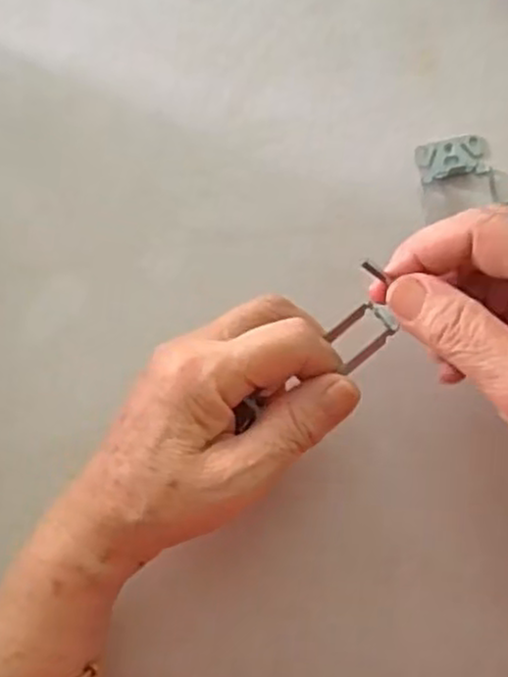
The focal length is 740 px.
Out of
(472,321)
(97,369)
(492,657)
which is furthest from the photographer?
(97,369)

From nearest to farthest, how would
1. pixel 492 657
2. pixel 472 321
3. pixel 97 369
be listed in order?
pixel 472 321
pixel 492 657
pixel 97 369

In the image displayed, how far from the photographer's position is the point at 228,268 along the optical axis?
0.398 meters

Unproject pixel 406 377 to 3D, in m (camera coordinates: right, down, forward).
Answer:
(0.076, 0.021, 0.368)

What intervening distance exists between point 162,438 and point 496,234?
15.0cm

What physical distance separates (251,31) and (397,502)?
262 mm

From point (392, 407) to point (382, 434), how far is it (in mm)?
15

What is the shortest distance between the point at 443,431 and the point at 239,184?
168 mm

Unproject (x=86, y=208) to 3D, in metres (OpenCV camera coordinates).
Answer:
(-0.092, -0.070, 0.414)

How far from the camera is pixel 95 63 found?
427 millimetres

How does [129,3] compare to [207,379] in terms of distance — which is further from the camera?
[129,3]

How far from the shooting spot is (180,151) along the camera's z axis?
1.352 feet

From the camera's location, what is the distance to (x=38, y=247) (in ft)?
1.356

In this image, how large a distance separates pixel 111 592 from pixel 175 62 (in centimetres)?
28.2

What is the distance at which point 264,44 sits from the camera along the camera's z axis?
1.365 feet

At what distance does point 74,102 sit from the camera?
42.5 centimetres

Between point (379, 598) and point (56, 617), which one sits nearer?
point (56, 617)

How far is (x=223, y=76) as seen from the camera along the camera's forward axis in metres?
0.416

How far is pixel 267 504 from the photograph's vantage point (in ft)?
1.234

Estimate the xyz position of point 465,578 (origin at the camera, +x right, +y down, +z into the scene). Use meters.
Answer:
(0.102, 0.117, 0.350)

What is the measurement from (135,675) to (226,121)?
0.293m

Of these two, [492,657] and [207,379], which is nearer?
[207,379]

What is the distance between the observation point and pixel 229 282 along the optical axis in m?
0.396
